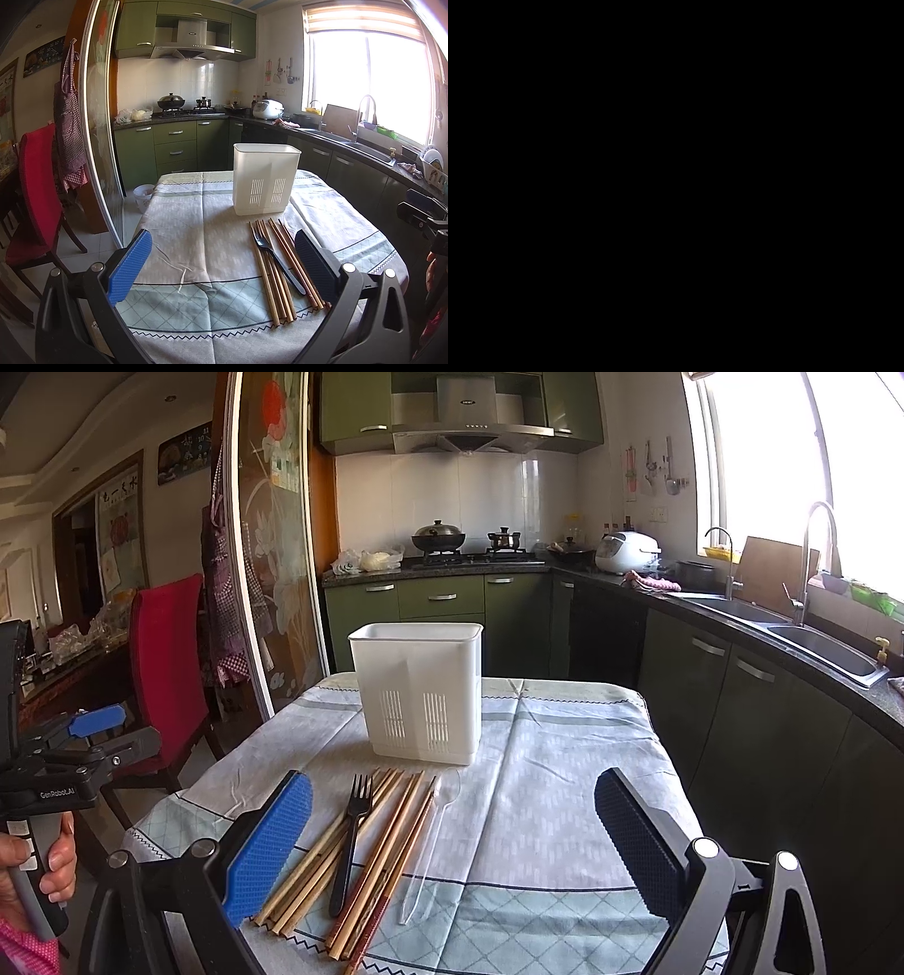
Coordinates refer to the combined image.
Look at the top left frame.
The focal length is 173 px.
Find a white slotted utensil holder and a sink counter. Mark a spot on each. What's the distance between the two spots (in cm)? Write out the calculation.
White slotted utensil holder: at (266, 182), depth ≈ 36.4 cm
Sink counter: at (364, 143), depth ≈ 105.3 cm
Offset across the image ≈ 114.7 cm
Depth offset = 105.3 − 36.4 = 68.9 cm
Total distance = √(offset across the image² + depth offset²) = √(114.7² + 68.9²) = 133.8 cm
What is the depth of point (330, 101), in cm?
136.3
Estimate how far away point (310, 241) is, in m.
0.091
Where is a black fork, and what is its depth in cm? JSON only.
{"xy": [273, 256], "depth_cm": 28.2}
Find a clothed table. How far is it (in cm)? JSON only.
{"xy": [196, 238], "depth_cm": 33.0}
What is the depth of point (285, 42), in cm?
143.4
